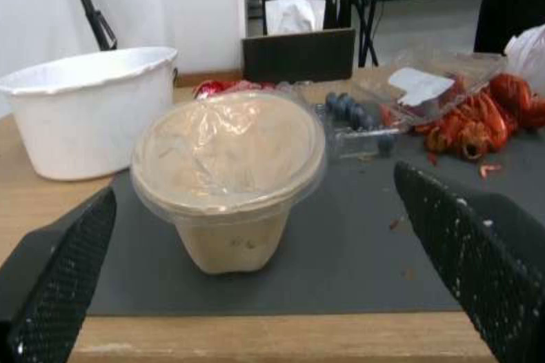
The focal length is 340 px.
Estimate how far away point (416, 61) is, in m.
0.486
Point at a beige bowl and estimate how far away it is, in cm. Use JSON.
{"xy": [223, 165], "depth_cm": 31.1}
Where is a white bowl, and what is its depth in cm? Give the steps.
Location: (83, 107)
Endpoints: (18, 129), (172, 101)
Span in pixels = √((172 - 18)² + (129 - 101)²) = 157 px
Physical span ≈ 18.0 cm
Depth = focal length × physical span / span in pixels = 340 × 18.0 / 157 = 39.0 cm
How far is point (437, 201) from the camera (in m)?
0.095
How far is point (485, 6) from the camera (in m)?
1.702
